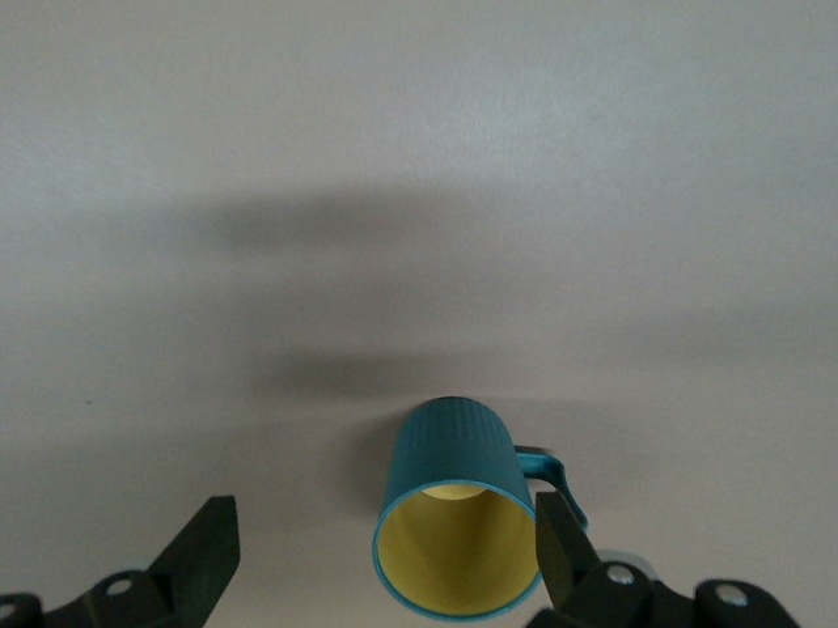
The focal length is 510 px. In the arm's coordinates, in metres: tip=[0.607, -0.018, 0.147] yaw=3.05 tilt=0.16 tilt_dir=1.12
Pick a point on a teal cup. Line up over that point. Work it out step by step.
Teal cup: pixel (455, 530)
Going straight down, the gripper lands at: (414, 351)
Offset right in the image ~ 0.025 m
Offset up in the image ~ -0.103 m
Image right, in the arm's axes = (cos(yaw), sin(yaw)) = (cos(3.05), sin(3.05)) = (-0.996, 0.091)
Image up, in the arm's axes = (-sin(yaw), cos(yaw)) = (-0.091, -0.996)
Move = offset right * image right + offset up * image up = 0.025 * (-0.996, 0.091) + (-0.103) * (-0.091, -0.996) = (-0.016, 0.105) m
Goal = tip + move = (0.607, -0.018) + (-0.016, 0.105) = (0.591, 0.087) m
Length of the move = sqrt((-0.016)**2 + 0.105**2) = 0.106 m
Lined up already (within 0.02 m)? 0.106 >= 0.02, so no
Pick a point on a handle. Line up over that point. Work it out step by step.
Handle: pixel (540, 465)
Going straight down, the gripper lands at: (414, 351)
Offset right in the image ~ 0.078 m
Offset up in the image ~ -0.073 m
Image right, in the arm's axes = (cos(yaw), sin(yaw)) = (cos(3.05), sin(3.05)) = (-0.996, 0.091)
Image up, in the arm's axes = (-sin(yaw), cos(yaw)) = (-0.091, -0.996)
Move = offset right * image right + offset up * image up = 0.078 * (-0.996, 0.091) + (-0.073) * (-0.091, -0.996) = (-0.071, 0.080) m
Goal = tip + move = (0.607, -0.018) + (-0.071, 0.080) = (0.536, 0.062) m
Length of the move = sqrt((-0.071)**2 + 0.080**2) = 0.107 m
Lined up already (within 0.02 m)? 0.107 >= 0.02, so no
